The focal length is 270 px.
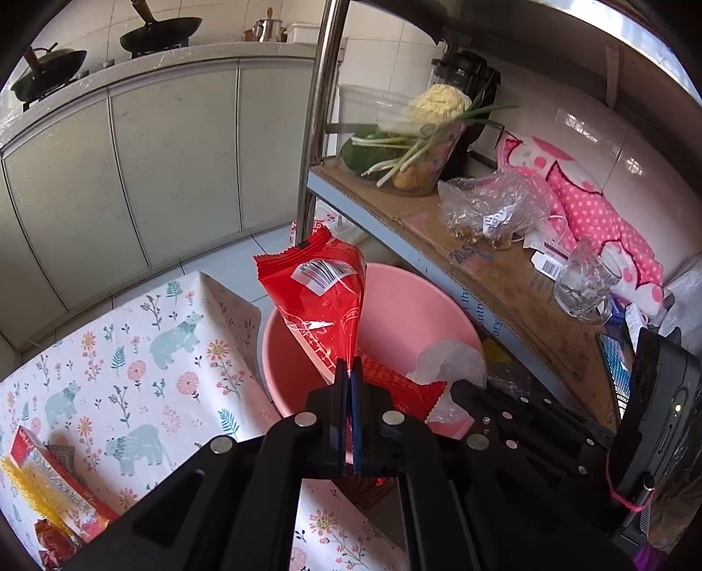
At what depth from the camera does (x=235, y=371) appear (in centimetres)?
21.3

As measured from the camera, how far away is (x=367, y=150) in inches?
14.51

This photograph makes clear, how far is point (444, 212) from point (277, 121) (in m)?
0.746

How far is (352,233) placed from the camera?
22.34 inches

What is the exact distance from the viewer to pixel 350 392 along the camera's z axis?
100mm

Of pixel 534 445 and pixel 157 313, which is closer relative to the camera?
pixel 534 445

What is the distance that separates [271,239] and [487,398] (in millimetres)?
1069

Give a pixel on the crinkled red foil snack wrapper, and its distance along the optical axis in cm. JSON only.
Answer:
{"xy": [322, 302], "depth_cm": 14.4}

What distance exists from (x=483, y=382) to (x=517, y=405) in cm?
3.3

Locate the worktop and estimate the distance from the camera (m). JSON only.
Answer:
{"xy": [131, 352], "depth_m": 0.200}

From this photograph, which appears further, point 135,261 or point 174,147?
point 135,261

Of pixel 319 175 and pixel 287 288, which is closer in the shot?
pixel 287 288

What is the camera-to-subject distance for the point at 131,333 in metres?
0.210

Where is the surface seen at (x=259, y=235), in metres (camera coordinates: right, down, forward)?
(-0.382, -0.270, 1.092)

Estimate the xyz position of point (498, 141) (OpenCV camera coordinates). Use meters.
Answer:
(0.322, -0.340, 0.448)

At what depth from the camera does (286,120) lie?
771 millimetres

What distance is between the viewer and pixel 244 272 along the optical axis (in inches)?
37.50

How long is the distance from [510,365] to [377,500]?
40.2 cm

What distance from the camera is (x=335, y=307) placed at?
5.56 inches
